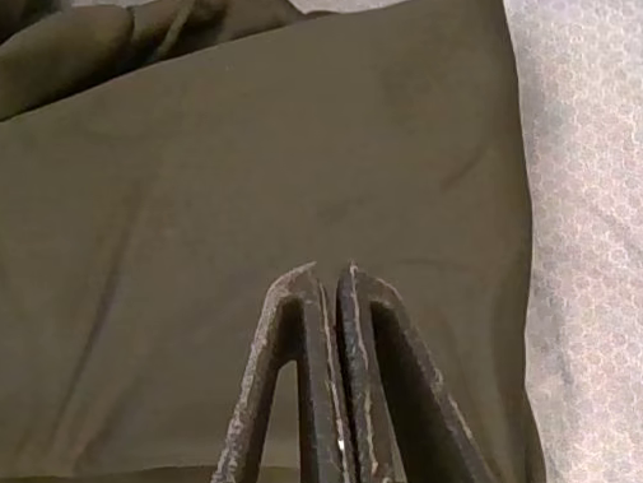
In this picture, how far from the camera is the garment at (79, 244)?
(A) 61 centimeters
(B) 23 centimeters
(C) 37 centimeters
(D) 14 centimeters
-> C
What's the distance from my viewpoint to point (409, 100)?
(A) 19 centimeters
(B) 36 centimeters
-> B
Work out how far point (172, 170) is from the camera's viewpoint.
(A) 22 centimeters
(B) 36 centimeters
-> B
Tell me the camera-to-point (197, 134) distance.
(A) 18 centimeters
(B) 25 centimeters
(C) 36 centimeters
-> C
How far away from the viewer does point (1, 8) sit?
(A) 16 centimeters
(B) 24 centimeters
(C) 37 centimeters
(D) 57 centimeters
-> C
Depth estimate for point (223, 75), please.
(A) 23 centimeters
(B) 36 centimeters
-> B
